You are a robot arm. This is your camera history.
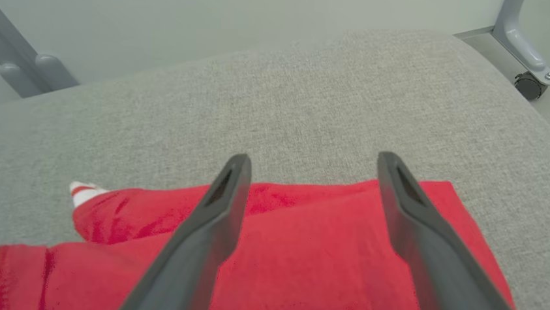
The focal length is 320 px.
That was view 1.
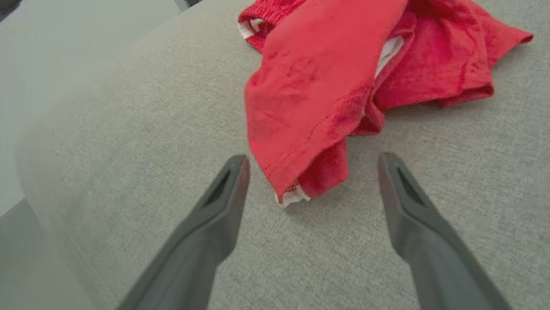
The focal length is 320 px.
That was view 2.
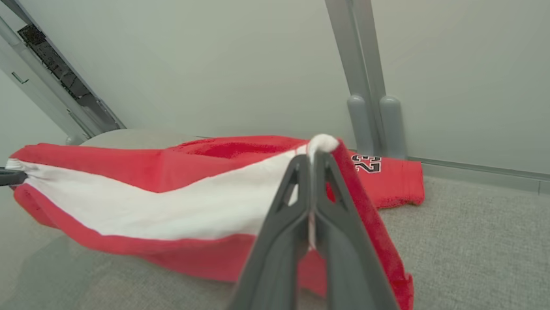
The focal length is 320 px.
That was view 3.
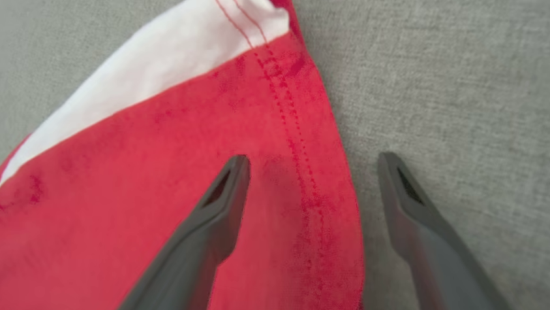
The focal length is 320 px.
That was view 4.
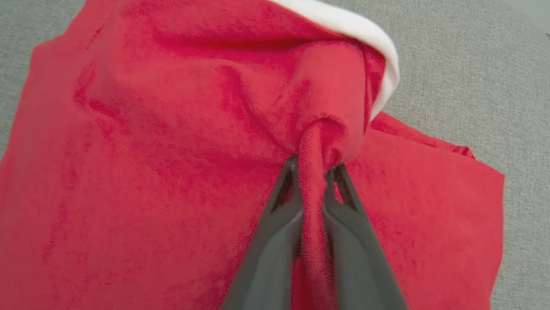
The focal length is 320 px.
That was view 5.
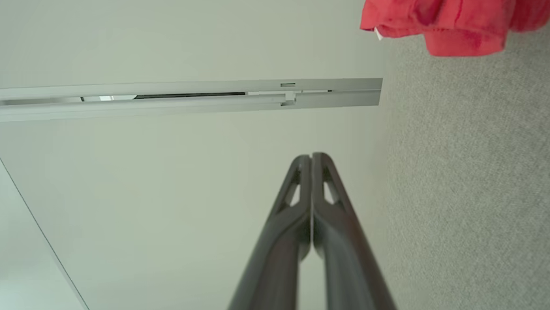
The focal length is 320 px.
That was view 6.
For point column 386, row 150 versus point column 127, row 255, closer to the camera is point column 386, row 150.
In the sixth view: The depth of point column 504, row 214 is 17.6 cm.
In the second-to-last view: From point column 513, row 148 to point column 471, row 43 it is 9.6 cm.
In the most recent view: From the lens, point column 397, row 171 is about 34.7 cm away.
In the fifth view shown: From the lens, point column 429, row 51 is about 24.8 cm away.
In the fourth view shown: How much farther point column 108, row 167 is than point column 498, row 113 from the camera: 7.4 cm.
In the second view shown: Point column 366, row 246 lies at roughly 16.7 cm from the camera.
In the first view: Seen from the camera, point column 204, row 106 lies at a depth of 24.7 cm.
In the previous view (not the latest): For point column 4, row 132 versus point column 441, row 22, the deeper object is point column 441, row 22.
